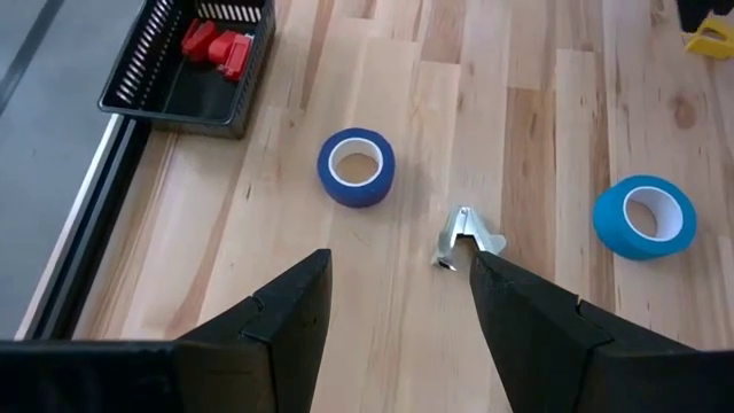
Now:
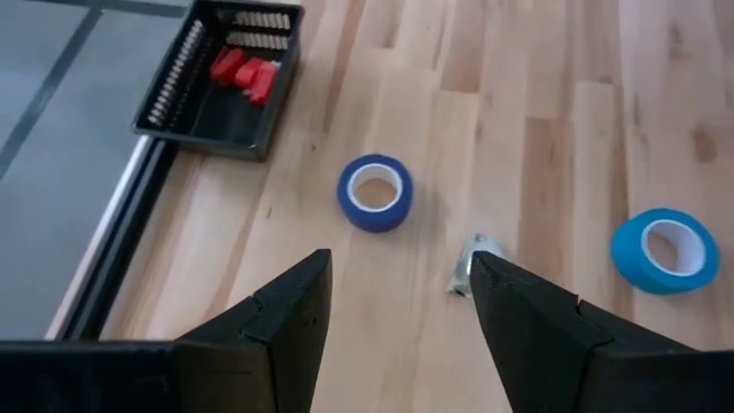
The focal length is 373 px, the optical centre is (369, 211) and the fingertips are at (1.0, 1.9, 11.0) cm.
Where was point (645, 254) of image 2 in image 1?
[626, 221]
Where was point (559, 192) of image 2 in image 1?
[541, 161]
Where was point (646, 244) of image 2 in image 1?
[627, 212]
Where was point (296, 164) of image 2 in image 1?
[274, 140]
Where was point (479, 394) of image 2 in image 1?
[465, 365]
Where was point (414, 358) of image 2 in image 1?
[399, 333]
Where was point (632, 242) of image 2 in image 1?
[613, 210]
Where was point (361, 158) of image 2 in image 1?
[341, 133]
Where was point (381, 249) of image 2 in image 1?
[363, 224]
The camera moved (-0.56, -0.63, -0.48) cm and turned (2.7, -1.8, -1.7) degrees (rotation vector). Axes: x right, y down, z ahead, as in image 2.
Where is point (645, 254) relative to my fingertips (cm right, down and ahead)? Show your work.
Match in image 1: (626, 221)
Lens distortion: small
Corrected for the turn = (626, 221) rotated by (-2.7, 1.8, 1.7) degrees = (644, 247)
Disparity in y = 247 - 254 = -7 px, too small to triangulate
Depth ≈ 27.0 cm
Right of the camera ≈ 20.2 cm
Down from the camera ≈ 3.2 cm
Offset = (right, down, depth) - fingertips = (20.2, 3.2, 27.0) - (1.0, 1.9, 11.0) = (19.2, 1.3, 16.0) cm
Would closing now pinch that exact spot? no
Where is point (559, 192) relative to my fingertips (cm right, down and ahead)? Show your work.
Match in image 1: (541, 161)
Lens distortion: small
Corrected for the turn = (541, 161) rotated by (-2.7, 1.8, 1.7) degrees = (556, 184)
Disparity in y = 184 - 192 = -8 px, too small to triangulate
Depth ≈ 31.9 cm
Right of the camera = (x - centre x) · depth / focal length = (559 - 369) · 31.9 / 373 = 16.2 cm
Down from the camera = (y - centre y) · depth / focal length = (192 - 211) · 31.9 / 373 = -1.6 cm
Offset = (right, down, depth) - fingertips = (16.2, -1.6, 31.9) - (1.0, 1.9, 11.0) = (15.2, -3.5, 20.9) cm
Would closing now pinch that exact spot? no
